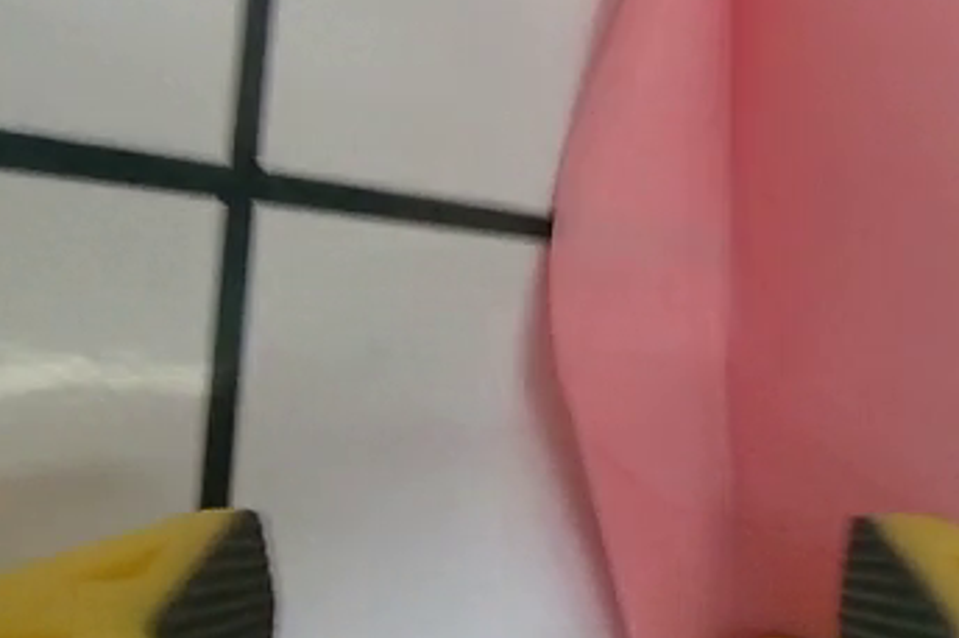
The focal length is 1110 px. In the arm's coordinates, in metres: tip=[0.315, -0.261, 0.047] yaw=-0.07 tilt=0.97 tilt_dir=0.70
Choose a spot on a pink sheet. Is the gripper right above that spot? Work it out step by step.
Pink sheet: pixel (871, 135)
Going straight down, the gripper lands at: (302, 512)
Offset right in the image ≈ 0.086 m
Offset up in the image ≈ 0.050 m
Image right, in the arm's axes = (cos(yaw), sin(yaw)) = (cos(-0.07), sin(-0.07)) = (0.998, -0.070)
Image up, in the arm's axes = (-sin(yaw), cos(yaw)) = (0.070, 0.998)
Move = offset right × image right + offset up × image up = 0.086 × (0.998, -0.070) + 0.050 × (0.070, 0.998) = (0.089, 0.044) m
Target = tip + move = (0.315, -0.261) + (0.089, 0.044) = (0.404, -0.217) m
Distance to move = √(0.089² + 0.044²) = 0.099 m
Lined up (within 0.02 m)? 0.099 ≥ 0.02, so no
